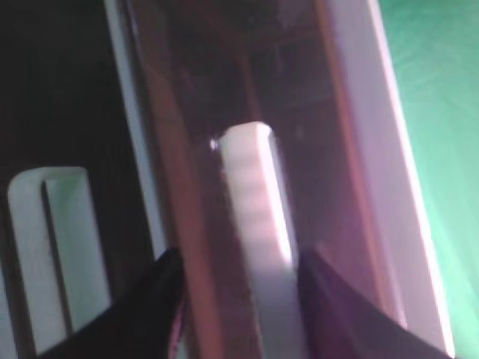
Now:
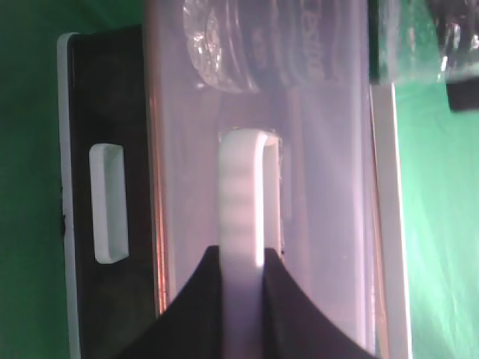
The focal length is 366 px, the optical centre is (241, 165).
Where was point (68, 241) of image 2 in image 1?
out of view
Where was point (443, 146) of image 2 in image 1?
[451, 122]
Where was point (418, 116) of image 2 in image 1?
[412, 86]
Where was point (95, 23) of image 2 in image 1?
out of view
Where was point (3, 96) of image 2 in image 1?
out of view
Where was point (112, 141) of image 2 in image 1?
out of view
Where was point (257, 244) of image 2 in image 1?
moved
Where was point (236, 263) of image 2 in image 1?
moved
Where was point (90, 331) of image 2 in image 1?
out of view
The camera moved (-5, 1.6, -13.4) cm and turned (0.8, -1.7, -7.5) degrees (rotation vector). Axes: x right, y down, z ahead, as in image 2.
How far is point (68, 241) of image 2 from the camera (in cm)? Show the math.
Match in image 1: out of view, so can't triangulate
Depth ≈ 34.4 cm
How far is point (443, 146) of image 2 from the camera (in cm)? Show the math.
Match in image 1: (451, 122)
Lens distortion: small
Without the rotation = (451, 122) rotated by (-0.8, 1.7, 7.5) degrees = (469, 155)
Shift in x = 469 − 443 = 26 px
Pixels from centre = 469 − 241 = 228 px
Depth = (focal length × move right − pixels from centre × move ahead) ÷ shift = (366 × (-5) − 228 × (-13.4)) ÷ 26 = (-1830 − (-3055.2)) ÷ 26 = 1225.2 ÷ 26 = 47.1 cm
